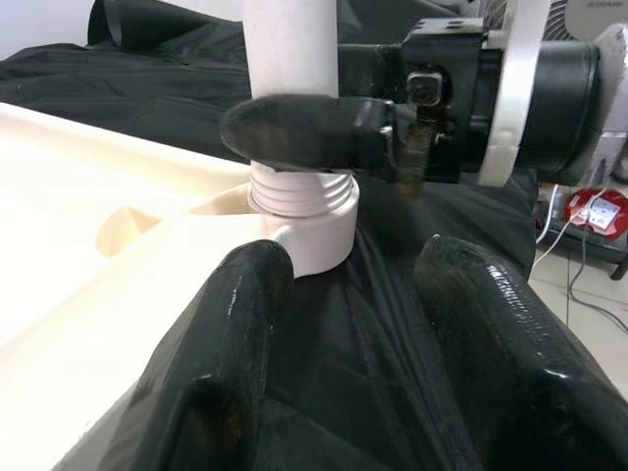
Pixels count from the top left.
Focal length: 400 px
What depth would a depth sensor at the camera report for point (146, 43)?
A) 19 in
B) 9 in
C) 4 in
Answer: A
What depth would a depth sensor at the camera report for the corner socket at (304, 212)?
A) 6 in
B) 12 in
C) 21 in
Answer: A
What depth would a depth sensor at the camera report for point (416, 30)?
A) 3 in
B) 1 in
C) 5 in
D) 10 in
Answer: C
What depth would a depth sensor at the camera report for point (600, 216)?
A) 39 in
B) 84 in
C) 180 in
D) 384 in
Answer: A
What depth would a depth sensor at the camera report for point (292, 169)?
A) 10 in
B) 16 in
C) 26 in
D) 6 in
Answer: D
